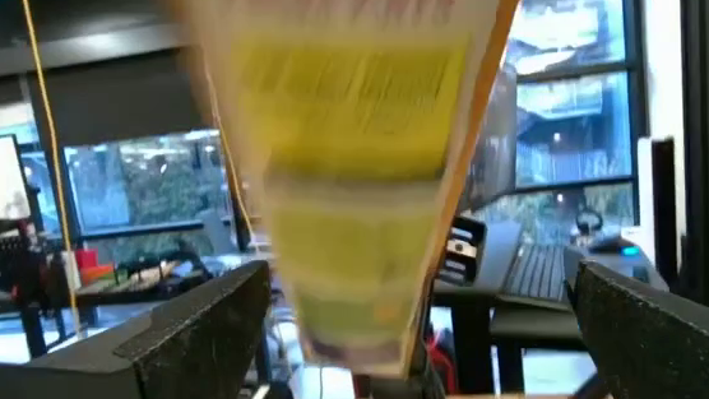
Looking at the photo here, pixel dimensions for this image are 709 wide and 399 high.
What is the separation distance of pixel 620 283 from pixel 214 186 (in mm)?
3578

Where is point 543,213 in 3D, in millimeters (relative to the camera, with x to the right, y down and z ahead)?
(1561, 115, 3309)

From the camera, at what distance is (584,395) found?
1.565 ft

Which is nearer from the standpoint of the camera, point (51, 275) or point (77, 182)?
point (51, 275)

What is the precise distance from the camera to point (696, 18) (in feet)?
1.269

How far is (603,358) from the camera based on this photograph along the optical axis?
0.087 metres

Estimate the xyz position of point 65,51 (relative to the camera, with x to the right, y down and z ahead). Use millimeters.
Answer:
(-2265, -1163, 3357)

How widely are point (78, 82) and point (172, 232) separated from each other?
1419 millimetres

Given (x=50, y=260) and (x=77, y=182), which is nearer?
(x=50, y=260)

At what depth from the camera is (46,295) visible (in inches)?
79.42

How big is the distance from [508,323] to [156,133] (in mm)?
3334

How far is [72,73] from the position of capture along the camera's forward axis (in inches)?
135.35

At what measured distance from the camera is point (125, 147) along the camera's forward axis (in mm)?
3475

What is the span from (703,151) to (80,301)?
2362mm

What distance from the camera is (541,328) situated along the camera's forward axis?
2.517ft

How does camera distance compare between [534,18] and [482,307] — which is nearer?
[482,307]

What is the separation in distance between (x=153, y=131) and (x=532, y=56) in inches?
123.10

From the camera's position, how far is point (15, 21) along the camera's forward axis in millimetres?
3317

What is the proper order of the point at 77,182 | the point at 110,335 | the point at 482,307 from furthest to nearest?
the point at 77,182, the point at 482,307, the point at 110,335

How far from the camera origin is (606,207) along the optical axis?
3.232m

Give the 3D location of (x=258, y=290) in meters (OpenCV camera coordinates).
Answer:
(-0.023, 0.022, 0.100)

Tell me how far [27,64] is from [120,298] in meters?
2.511

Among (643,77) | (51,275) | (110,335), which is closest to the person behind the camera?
(110,335)
